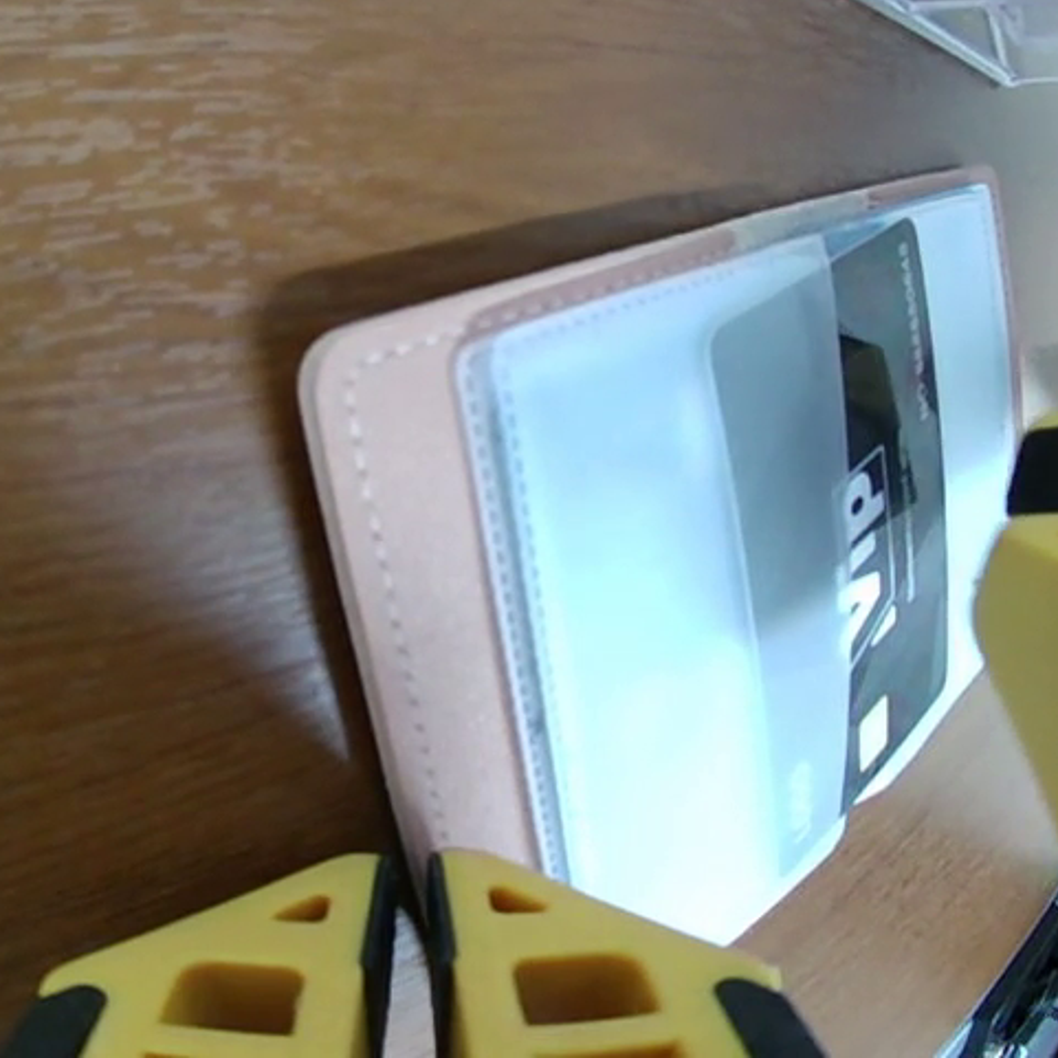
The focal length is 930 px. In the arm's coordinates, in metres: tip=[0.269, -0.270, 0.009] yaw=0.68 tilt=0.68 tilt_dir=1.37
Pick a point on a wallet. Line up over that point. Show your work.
Wallet: pixel (667, 498)
Going straight down, the gripper lands at: (427, 854)
Error right in the image ~ 0.027 m
Error up in the image ~ 0.038 m
Image right, in the arm's axes = (cos(yaw), sin(yaw)) = (cos(0.68), sin(0.68)) = (0.778, 0.629)
Image up, in the arm's axes = (-sin(yaw), cos(yaw)) = (-0.629, 0.778)
Move = error right * image right + error up * image up = 0.027 * (0.778, 0.629) + 0.038 * (-0.629, 0.778) = (-0.003, 0.047) m
Target = tip + move = (0.269, -0.270) + (-0.003, 0.047) = (0.266, -0.223) m
Distance to move = sqrt((-0.003)**2 + 0.047**2) = 0.047 m
Lined up before the move (within 0.02 m)? 0.047 >= 0.02, so no
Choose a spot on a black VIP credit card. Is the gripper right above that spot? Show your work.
Black VIP credit card: pixel (891, 493)
Going straight down, the gripper lands at: (427, 854)
Error right in the image ~ 0.082 m
Error up in the image ~ 0.033 m
Image right, in the arm's axes = (cos(yaw), sin(yaw)) = (cos(0.68), sin(0.68)) = (0.778, 0.629)
Image up, in the arm's axes = (-sin(yaw), cos(yaw)) = (-0.629, 0.778)
Move = error right * image right + error up * image up = 0.082 * (0.778, 0.629) + 0.033 * (-0.629, 0.778) = (0.043, 0.077) m
Target = tip + move = (0.269, -0.270) + (0.043, 0.077) = (0.312, -0.193) m
Distance to move = sqrt(0.043**2 + 0.077**2) = 0.088 m
Lined up (within 0.02 m)? 0.088 >= 0.02, so no
